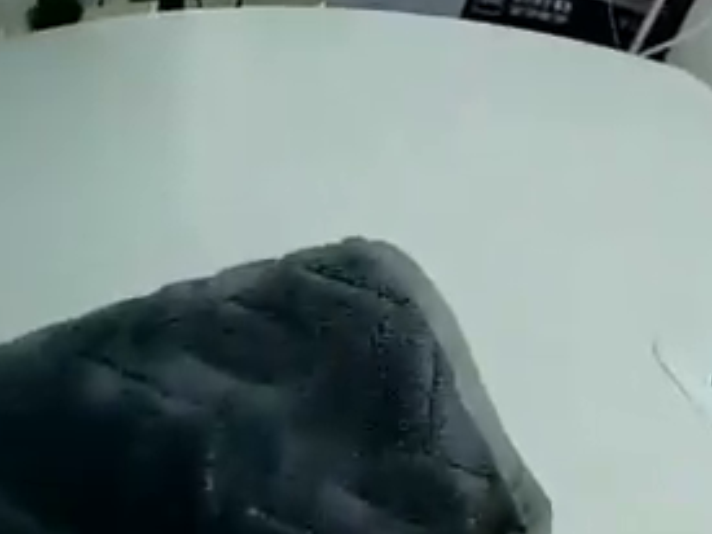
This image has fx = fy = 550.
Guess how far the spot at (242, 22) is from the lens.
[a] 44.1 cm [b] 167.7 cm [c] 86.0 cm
a
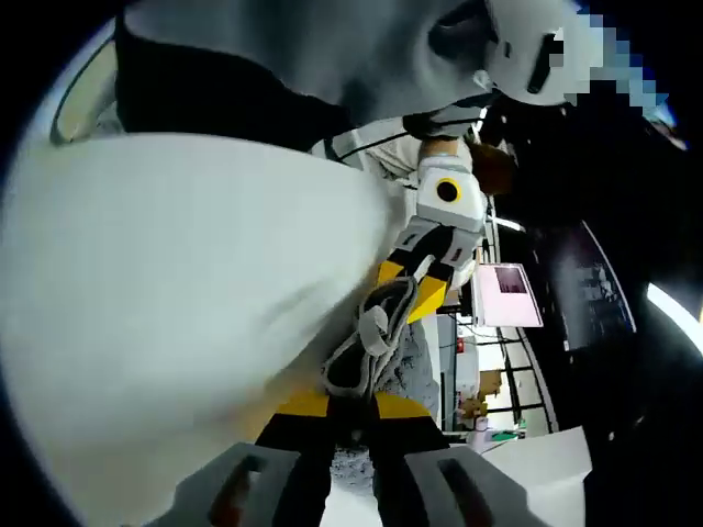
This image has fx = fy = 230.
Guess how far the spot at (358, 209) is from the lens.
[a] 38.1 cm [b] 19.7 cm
b
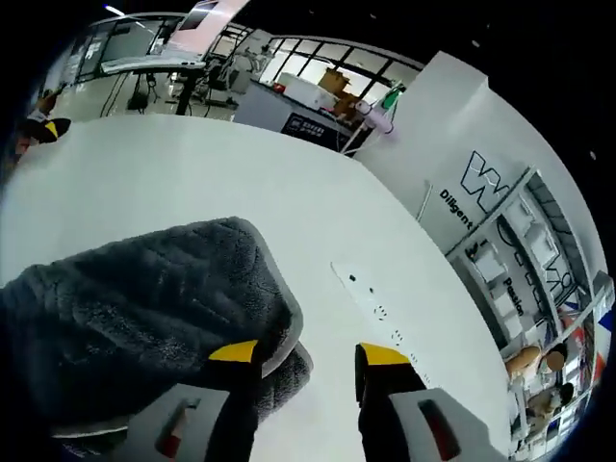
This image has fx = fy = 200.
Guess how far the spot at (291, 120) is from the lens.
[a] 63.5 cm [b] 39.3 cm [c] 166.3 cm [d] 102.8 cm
c
